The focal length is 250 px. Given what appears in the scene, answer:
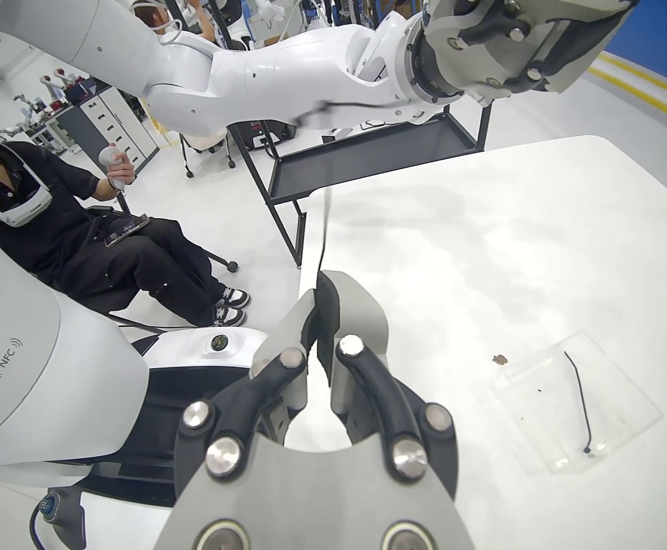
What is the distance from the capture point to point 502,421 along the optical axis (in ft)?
0.763

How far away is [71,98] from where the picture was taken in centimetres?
246.2

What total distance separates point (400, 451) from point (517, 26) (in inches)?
7.22

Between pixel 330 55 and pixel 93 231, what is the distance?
999 mm

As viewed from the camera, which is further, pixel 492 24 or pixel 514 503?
pixel 514 503

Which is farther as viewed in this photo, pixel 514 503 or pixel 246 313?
pixel 246 313

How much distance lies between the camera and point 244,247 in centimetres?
135.2

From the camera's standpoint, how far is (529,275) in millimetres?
315

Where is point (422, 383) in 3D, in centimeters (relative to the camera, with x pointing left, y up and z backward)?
(-10.9, -12.8, -27.2)

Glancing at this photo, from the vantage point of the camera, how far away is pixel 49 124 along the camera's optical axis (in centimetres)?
253.8

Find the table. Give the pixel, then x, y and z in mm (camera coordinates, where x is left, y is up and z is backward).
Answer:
(470, 220), at (-234, 73, -393)

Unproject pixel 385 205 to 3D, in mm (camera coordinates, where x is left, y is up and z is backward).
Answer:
(-113, 109, -457)

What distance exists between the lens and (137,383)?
1.243 feet

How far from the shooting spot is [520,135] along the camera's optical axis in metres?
1.322

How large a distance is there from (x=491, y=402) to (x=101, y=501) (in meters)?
0.726

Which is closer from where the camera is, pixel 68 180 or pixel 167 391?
pixel 167 391

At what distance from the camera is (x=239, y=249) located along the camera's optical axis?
53.24 inches

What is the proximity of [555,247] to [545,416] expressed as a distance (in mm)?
225
